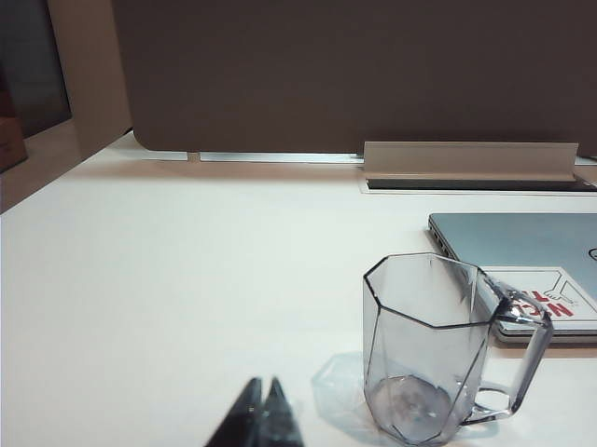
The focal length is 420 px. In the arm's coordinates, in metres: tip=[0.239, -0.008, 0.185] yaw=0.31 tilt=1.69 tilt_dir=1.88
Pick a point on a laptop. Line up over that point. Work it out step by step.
Laptop: pixel (542, 253)
Spot straight below the gripper: below the picture
Offset right in the picture ≈ 0.256 m
Offset up in the picture ≈ 0.335 m
Picture right, in the arm's axes = (cos(yaw), sin(yaw)) = (cos(0.31), sin(0.31)) = (0.952, 0.305)
Picture up, in the arm's axes = (-sin(yaw), cos(yaw)) = (-0.305, 0.952)
Move = offset right × picture right + offset up × picture up = 0.256 × (0.952, 0.305) + 0.335 × (-0.305, 0.952) = (0.142, 0.397) m
Target = tip + move = (0.239, -0.008) + (0.142, 0.397) = (0.381, 0.389) m
Distance to move = √(0.142² + 0.397²) = 0.422 m
Lined up already (within 0.02 m)? 0.422 ≥ 0.02, so no
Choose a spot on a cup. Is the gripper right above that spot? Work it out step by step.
Cup: pixel (432, 306)
Spot straight below the gripper: below the picture
Offset right in the picture ≈ 0.095 m
Offset up in the picture ≈ 0.179 m
Picture right, in the arm's axes = (cos(yaw), sin(yaw)) = (cos(0.31), sin(0.31)) = (0.952, 0.305)
Picture up, in the arm's axes = (-sin(yaw), cos(yaw)) = (-0.305, 0.952)
Move = offset right × picture right + offset up × picture up = 0.095 × (0.952, 0.305) + 0.179 × (-0.305, 0.952) = (0.036, 0.199) m
Target = tip + move = (0.239, -0.008) + (0.036, 0.199) = (0.275, 0.191) m
Distance to move = √(0.036² + 0.199²) = 0.202 m
Lined up (within 0.02 m)? 0.202 ≥ 0.02, so no
